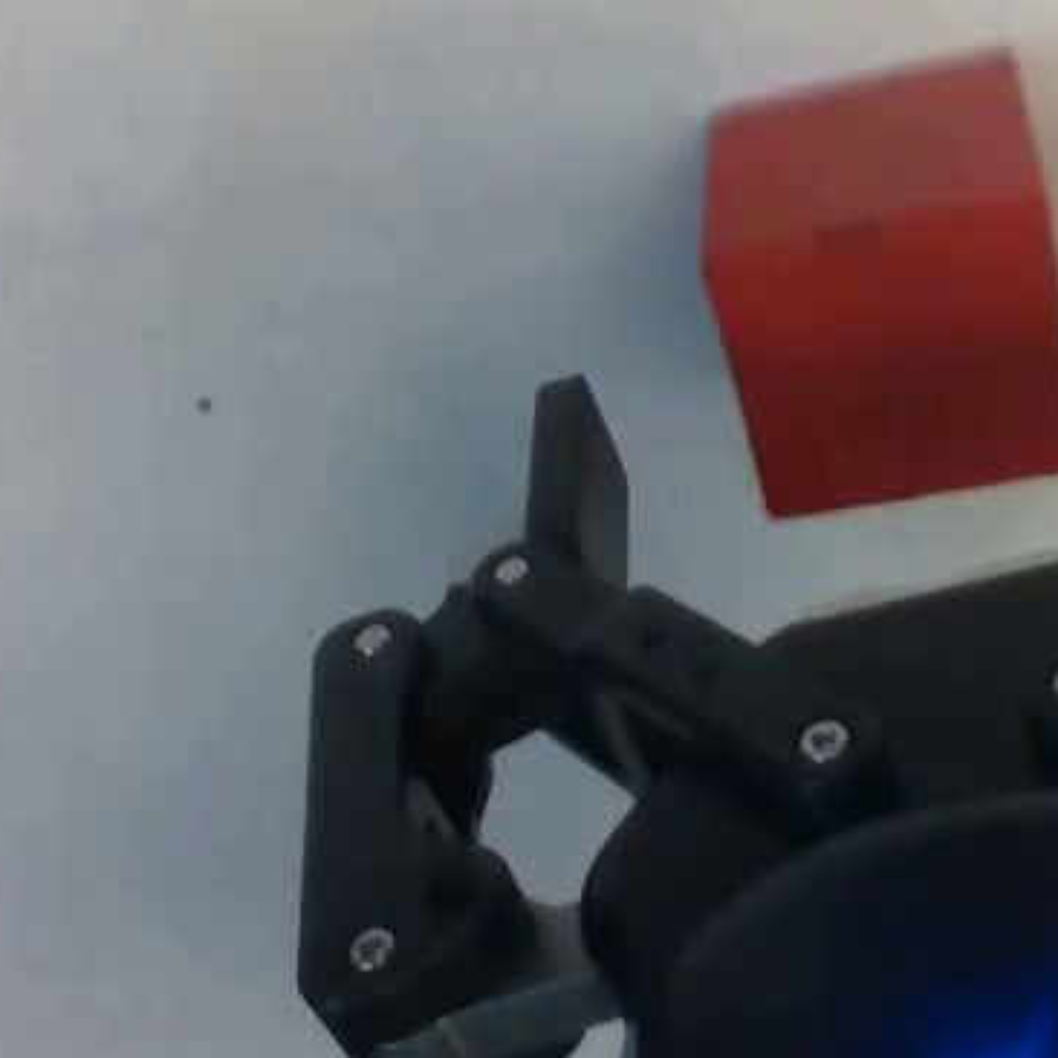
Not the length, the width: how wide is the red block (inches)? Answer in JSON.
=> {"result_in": 1.9}
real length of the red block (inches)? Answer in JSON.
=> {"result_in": 2.6}
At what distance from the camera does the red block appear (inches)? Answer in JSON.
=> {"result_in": 9.7}
